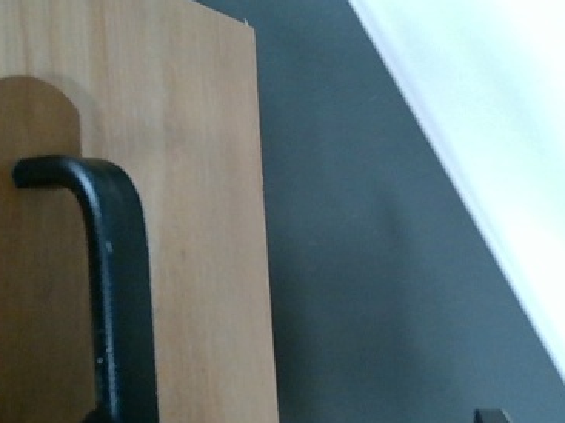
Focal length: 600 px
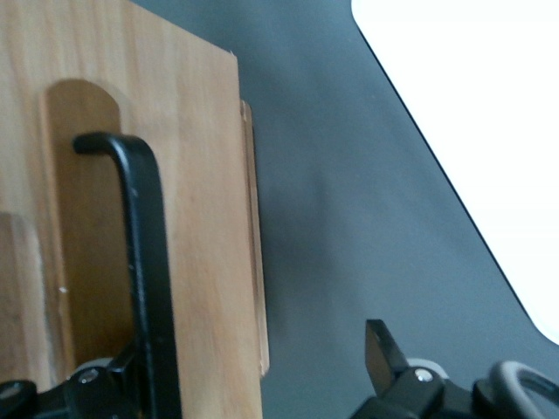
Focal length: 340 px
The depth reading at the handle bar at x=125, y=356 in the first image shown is 13.4cm.
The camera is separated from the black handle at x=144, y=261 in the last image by 10.8cm.
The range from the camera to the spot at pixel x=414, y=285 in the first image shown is 37.1cm.
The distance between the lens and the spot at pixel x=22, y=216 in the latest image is 11.7cm.
